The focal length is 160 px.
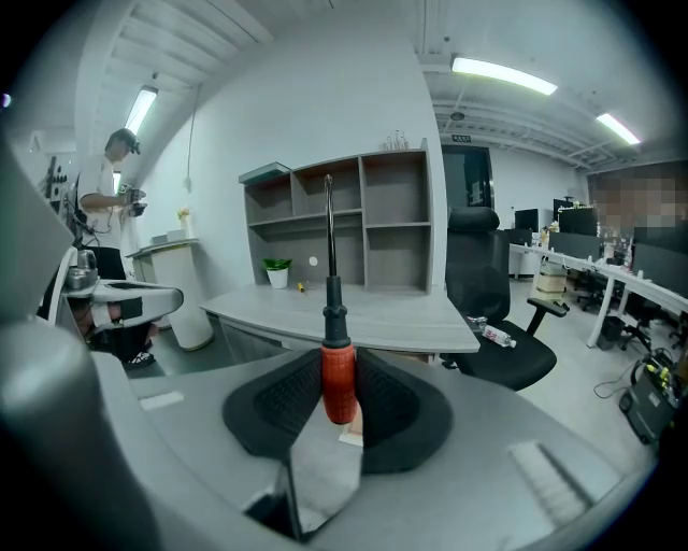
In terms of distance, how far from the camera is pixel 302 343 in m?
0.483

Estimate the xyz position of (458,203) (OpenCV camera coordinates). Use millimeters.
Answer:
(2502, -1432, 2940)

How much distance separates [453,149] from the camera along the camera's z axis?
2246 mm

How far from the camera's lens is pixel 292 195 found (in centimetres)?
66.7

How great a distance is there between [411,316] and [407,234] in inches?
15.15

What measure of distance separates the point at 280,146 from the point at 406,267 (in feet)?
3.067

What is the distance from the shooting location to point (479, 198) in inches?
100.94

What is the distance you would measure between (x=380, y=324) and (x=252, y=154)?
1.161 m

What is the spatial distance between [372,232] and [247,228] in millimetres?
651

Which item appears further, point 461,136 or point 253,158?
point 461,136

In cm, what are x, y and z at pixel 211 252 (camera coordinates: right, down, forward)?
(-108.5, -14.8, 113.1)

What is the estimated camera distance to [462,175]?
2.722m

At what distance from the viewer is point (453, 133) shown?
5.872ft

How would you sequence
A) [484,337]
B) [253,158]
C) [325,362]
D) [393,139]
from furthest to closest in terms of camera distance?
[253,158]
[484,337]
[393,139]
[325,362]

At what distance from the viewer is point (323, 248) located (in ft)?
2.690

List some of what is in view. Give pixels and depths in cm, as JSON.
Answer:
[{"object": "screwdriver", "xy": [337, 379], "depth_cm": 9.6}]

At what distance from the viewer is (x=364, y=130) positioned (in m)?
0.617

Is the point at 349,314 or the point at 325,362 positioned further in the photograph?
the point at 349,314
